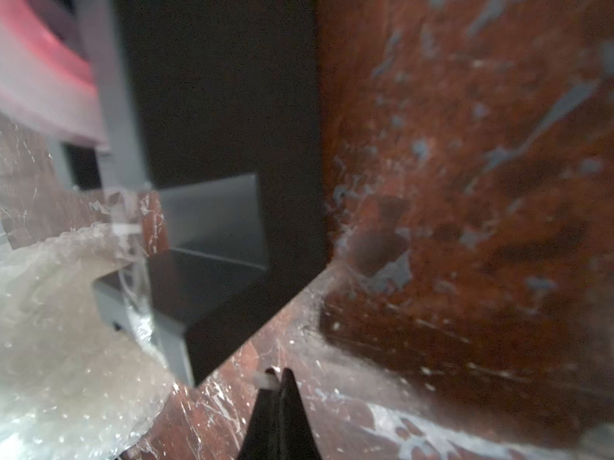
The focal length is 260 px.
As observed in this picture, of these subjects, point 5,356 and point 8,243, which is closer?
point 5,356

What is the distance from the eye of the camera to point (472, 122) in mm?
64

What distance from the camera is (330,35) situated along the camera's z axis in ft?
0.237

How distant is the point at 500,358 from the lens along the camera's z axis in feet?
0.244

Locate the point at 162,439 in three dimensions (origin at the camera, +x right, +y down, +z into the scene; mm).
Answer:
(-153, 206, 254)

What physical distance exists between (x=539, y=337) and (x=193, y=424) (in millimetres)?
229

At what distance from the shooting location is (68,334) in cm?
11.2

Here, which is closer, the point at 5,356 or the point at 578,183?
the point at 578,183

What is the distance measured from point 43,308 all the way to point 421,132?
0.164 meters

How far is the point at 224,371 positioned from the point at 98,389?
64 mm

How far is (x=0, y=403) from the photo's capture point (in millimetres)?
89

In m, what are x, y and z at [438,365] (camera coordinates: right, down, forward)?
(0.039, 0.038, 0.083)

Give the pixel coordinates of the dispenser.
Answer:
(219, 158)

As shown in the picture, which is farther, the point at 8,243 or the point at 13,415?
the point at 8,243

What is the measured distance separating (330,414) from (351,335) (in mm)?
42

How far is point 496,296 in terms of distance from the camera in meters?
0.071

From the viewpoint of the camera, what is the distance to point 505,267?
68mm

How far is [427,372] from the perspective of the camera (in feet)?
0.281
